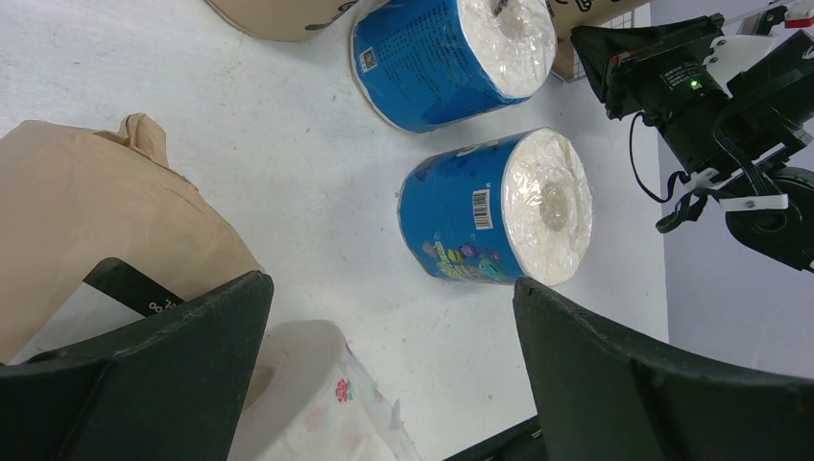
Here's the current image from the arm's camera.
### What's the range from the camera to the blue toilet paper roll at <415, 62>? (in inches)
Estimated at 10.5 inches.

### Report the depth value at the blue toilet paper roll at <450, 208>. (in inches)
That's 11.3 inches.

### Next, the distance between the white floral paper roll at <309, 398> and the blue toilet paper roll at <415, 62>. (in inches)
Approximately 8.2 inches.

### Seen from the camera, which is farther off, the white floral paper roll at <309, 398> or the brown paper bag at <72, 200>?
The white floral paper roll, it's more distant.

